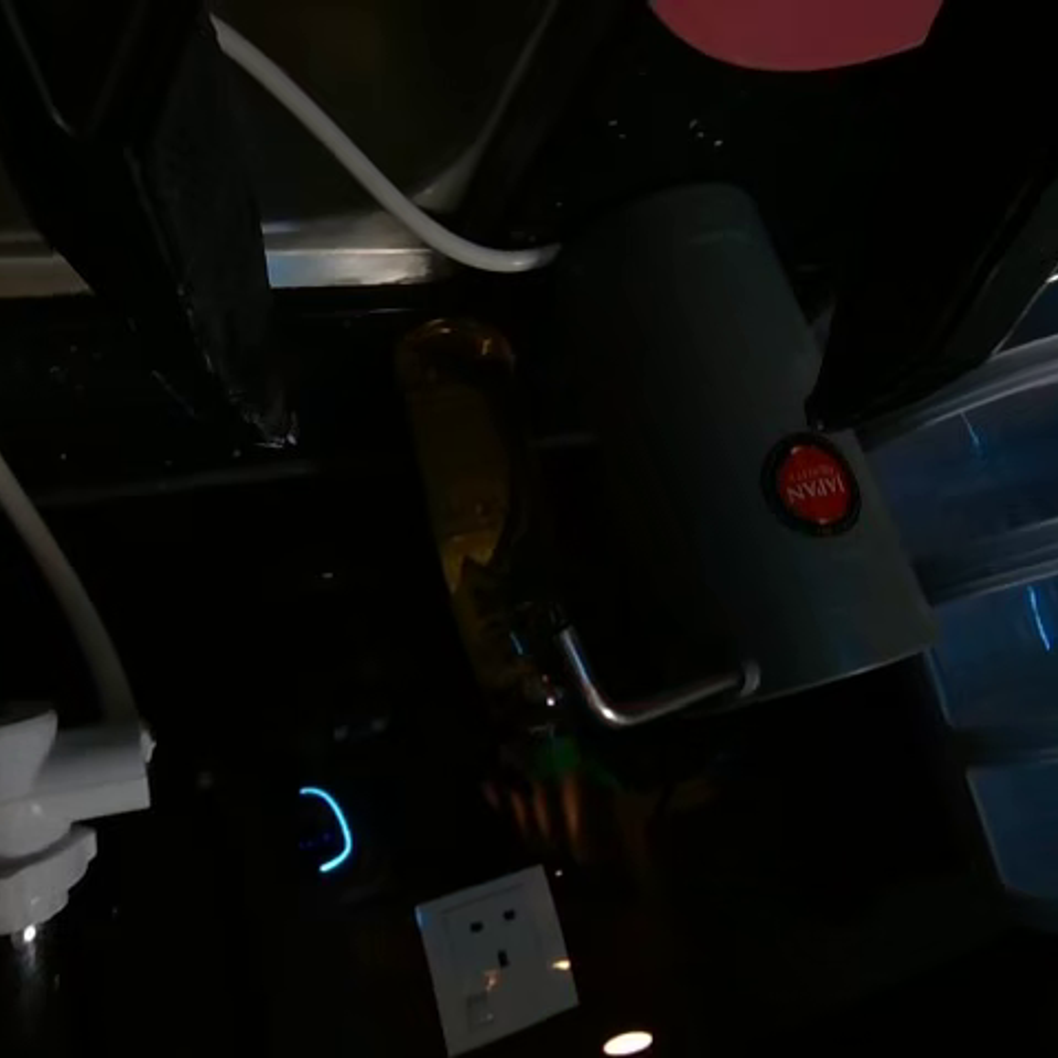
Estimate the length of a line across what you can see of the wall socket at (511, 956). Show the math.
Physical size ≈ 7.8 cm
Edges: (433, 978), (565, 942)
Size in pixels = √((565 - 433)² + (978 - 942)²) = 137 px
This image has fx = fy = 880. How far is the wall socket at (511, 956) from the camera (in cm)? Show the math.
Depth = focal length × physical size / size in pixels = 880 × 7.8 / 137 = 50.1 cm
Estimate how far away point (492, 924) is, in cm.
49.2
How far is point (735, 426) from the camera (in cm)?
39.4
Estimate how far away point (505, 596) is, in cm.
49.8
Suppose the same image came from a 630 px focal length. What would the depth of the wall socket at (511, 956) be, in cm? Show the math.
Depth = focal length × physical size / size in pixels = 630 × 7.8 / 137 = 35.9 cm
